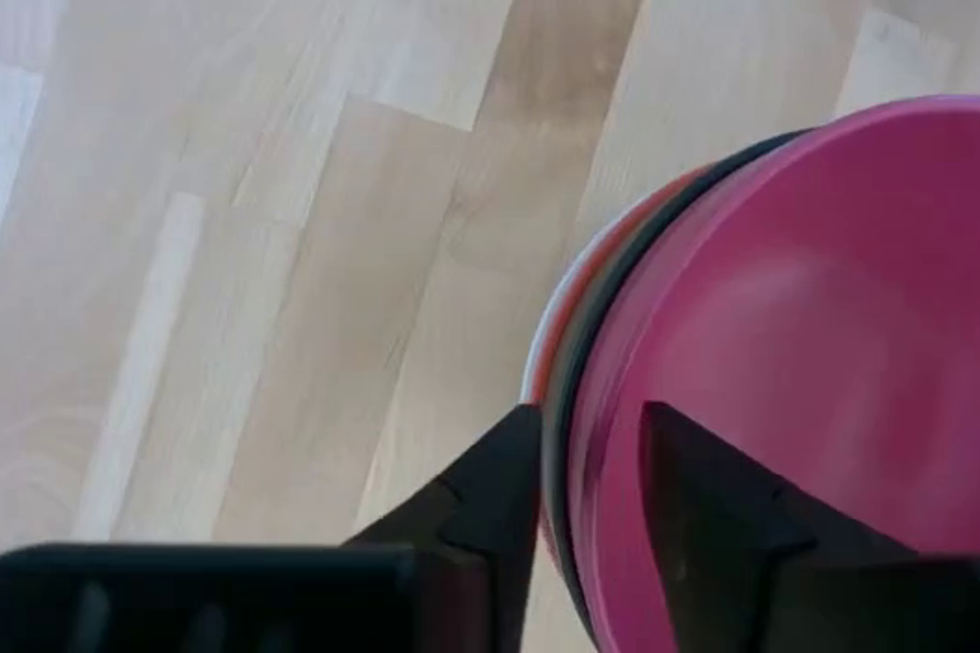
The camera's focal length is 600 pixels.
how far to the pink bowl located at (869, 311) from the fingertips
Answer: 10.0cm.
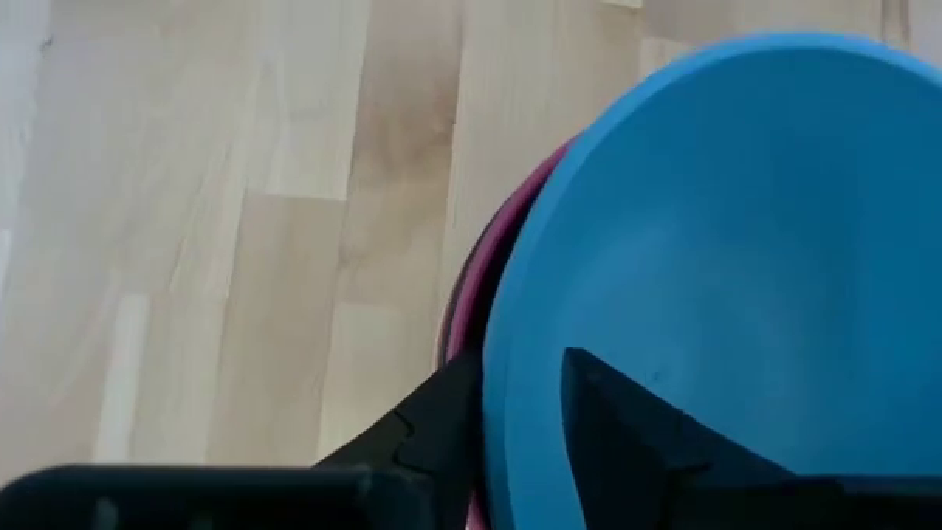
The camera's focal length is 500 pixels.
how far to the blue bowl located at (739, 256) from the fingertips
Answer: 8.7cm.
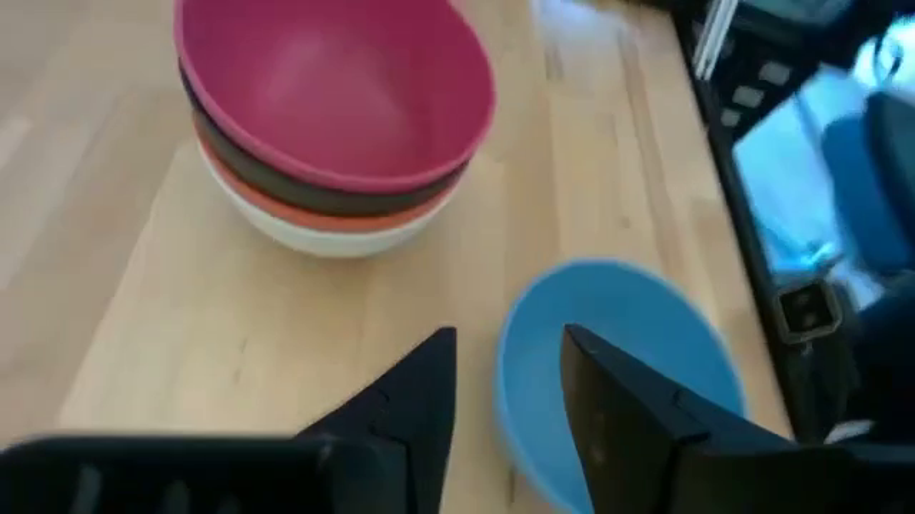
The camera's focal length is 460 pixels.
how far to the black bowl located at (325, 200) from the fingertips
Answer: 13.4cm.
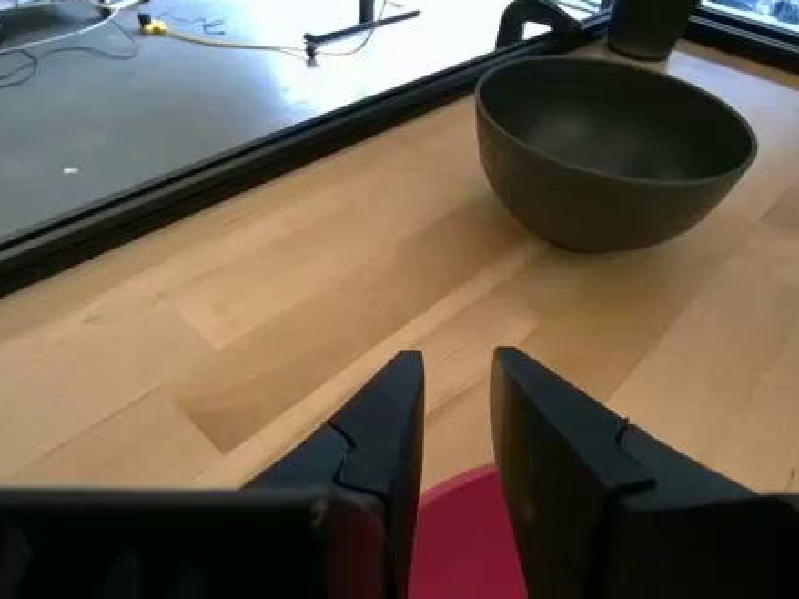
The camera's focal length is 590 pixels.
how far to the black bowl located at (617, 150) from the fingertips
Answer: 32.5cm.
